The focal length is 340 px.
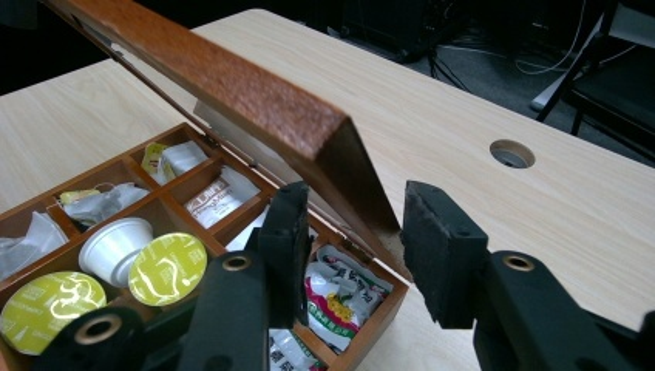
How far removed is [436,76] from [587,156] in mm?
1380

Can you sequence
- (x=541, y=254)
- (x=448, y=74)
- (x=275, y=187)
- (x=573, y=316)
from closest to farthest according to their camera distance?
(x=573, y=316) → (x=275, y=187) → (x=541, y=254) → (x=448, y=74)

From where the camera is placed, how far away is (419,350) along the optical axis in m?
0.241

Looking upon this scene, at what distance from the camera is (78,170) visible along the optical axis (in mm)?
353

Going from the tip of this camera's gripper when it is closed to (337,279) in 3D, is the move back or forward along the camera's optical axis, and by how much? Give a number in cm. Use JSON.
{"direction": "forward", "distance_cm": 11.5}

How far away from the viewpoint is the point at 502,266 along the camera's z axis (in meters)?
0.066

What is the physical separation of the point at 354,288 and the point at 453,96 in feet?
1.126

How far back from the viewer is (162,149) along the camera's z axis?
31.7 cm

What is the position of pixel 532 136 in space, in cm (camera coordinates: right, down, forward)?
(25.0, -5.9, 40.7)

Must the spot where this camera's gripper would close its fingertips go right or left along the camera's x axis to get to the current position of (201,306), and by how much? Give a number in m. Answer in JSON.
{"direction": "left", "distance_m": 0.030}

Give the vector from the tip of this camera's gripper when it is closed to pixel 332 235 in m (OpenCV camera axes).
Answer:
(-0.005, 0.030, 0.129)

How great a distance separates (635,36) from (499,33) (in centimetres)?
50.8

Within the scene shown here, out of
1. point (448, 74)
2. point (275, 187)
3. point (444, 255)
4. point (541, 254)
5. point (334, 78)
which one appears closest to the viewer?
point (444, 255)

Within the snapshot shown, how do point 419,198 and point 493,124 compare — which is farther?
point 493,124

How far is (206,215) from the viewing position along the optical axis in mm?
273

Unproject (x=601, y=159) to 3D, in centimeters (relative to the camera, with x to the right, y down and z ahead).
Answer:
(31.4, -2.9, 38.1)

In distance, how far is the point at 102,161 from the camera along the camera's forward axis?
1.192ft

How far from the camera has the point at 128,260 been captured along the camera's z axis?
23.6 centimetres

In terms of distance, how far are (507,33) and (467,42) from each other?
0.295 metres

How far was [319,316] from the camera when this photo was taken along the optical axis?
20.8 cm

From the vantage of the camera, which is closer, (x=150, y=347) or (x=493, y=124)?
(x=150, y=347)

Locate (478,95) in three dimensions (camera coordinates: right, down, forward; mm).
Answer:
(708, -422, 1566)

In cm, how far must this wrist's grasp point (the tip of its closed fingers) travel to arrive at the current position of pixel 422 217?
3.1

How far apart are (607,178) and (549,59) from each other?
1780 millimetres

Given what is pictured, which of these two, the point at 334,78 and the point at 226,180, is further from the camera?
the point at 334,78

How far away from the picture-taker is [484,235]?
70 millimetres

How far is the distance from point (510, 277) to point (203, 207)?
0.841 ft
